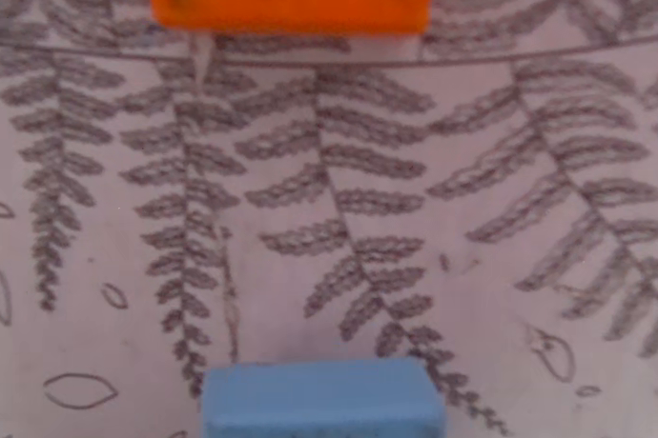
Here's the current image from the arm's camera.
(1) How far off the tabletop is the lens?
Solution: 8.2 cm.
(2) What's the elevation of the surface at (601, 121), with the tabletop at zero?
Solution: 0.0 cm.
